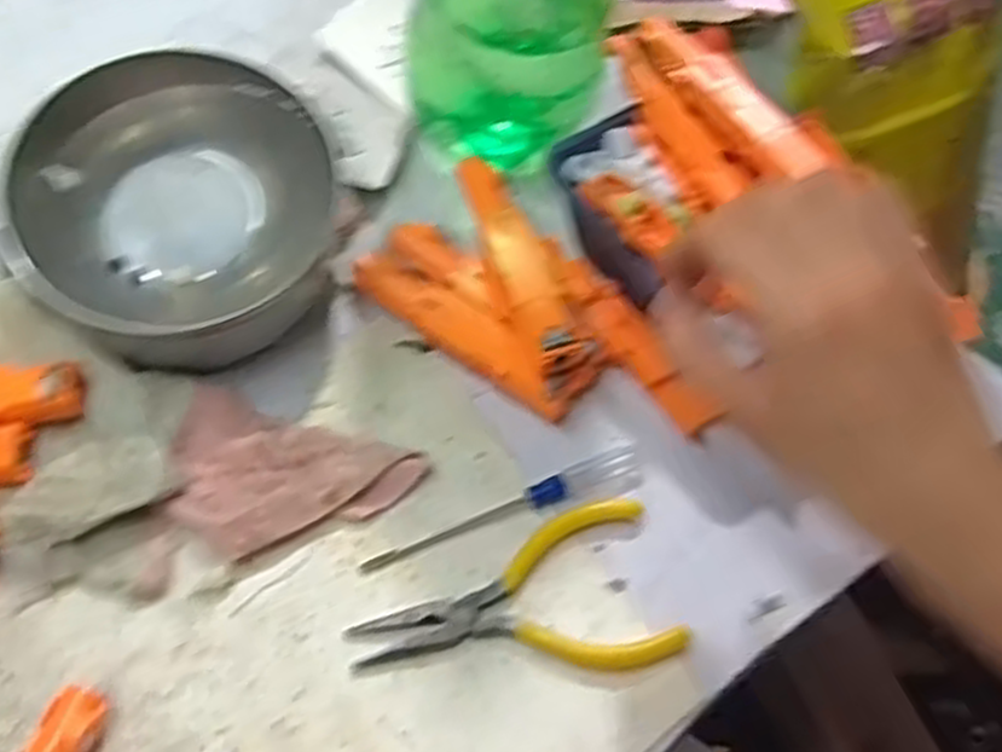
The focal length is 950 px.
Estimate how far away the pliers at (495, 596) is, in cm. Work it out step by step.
Edges: (345, 633), (635, 524)
Real size parallel to the image plane ≈ 12.2 cm
Apparent size = √((635 - 345)² + (633 - 524)²) = 310 px
Distance from the camera = focal length × real size / apparent size = 950 × 12.2 / 310 = 37.4 cm
